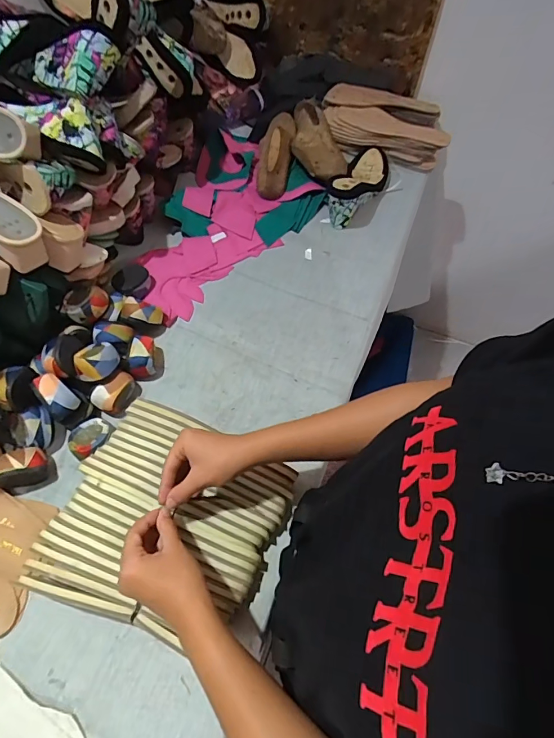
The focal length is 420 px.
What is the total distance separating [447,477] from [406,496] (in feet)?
0.08

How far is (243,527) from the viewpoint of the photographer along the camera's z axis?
49.5cm

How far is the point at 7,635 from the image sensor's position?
483 mm

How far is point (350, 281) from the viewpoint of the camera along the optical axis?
72.8 centimetres

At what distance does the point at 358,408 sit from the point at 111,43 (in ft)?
1.88

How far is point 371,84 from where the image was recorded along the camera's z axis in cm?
86.9

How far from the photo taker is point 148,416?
0.53 meters

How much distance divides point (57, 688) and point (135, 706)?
89 millimetres

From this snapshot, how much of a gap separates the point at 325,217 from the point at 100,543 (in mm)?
646

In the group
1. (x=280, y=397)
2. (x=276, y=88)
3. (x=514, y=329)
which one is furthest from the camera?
(x=514, y=329)

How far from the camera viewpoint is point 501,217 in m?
1.14

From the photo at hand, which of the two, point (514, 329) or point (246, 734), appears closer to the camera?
point (246, 734)

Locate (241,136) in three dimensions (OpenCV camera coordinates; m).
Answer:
(-0.077, -0.511, 0.919)

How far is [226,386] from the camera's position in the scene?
0.64 m

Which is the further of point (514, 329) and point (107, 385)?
point (514, 329)

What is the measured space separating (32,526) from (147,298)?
36.7cm

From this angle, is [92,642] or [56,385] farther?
[56,385]

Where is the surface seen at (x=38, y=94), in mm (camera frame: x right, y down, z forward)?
(-343, -395, 601)

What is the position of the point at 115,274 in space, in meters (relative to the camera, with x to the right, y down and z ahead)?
(-0.278, -0.164, 0.722)

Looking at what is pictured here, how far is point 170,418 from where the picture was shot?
527 mm

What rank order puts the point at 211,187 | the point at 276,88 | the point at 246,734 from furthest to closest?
the point at 276,88 > the point at 211,187 > the point at 246,734

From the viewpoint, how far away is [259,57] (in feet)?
2.90

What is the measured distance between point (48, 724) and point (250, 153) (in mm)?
923
